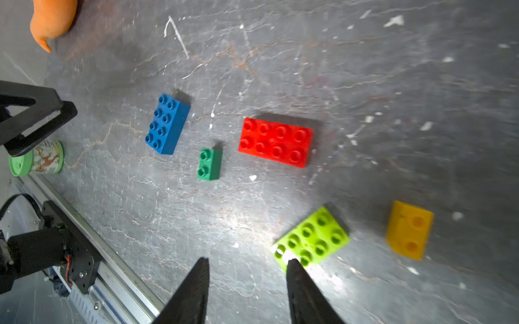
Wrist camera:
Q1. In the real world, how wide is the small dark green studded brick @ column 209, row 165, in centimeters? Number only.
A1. 2.1

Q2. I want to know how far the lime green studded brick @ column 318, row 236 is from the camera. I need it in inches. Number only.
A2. 5.9

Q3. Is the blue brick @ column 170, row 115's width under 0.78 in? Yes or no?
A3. no

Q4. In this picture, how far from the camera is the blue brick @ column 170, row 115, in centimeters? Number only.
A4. 21.2

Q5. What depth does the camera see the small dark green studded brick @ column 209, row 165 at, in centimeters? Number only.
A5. 18.7

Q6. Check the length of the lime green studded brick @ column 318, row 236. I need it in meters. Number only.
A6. 0.061

